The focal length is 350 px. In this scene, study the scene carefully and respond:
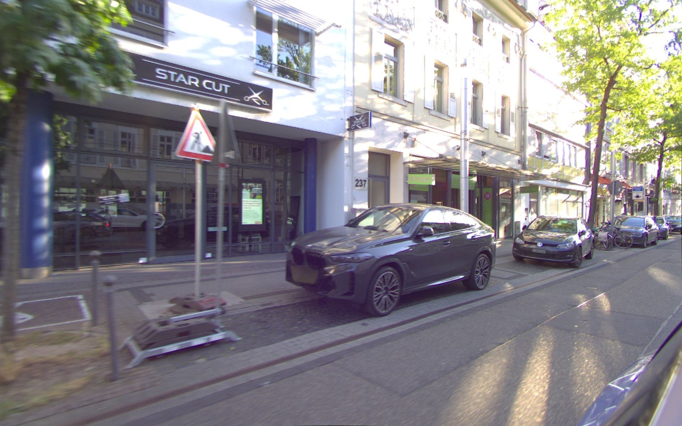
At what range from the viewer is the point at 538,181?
2075 cm

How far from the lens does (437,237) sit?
6249 mm

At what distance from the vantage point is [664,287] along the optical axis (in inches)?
279

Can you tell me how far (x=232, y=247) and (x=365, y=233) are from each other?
5.78 meters

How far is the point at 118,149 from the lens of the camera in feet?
27.3

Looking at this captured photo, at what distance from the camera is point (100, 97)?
3.35 metres

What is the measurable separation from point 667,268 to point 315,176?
10.1m

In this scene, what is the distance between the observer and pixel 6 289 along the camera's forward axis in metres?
5.90

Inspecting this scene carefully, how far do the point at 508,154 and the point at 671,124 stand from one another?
577 inches

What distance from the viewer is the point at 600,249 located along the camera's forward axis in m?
13.9

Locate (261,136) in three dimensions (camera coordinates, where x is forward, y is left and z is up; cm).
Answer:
(1076, 227, 214)

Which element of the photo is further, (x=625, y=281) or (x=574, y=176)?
(x=574, y=176)

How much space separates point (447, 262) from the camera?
6.34 meters

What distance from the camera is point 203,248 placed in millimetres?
9595

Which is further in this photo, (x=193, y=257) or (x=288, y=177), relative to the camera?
(x=288, y=177)

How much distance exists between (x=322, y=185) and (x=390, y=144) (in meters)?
2.78

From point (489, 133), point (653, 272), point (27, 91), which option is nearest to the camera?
point (27, 91)

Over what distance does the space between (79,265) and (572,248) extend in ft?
41.7

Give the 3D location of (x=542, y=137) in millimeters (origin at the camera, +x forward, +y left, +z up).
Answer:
(21569, -12624, 4178)

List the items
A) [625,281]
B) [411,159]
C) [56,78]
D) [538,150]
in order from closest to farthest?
1. [56,78]
2. [625,281]
3. [411,159]
4. [538,150]

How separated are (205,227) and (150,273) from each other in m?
2.36

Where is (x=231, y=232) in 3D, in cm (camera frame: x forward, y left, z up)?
(1246, 373, -80)

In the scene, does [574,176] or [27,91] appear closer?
[27,91]
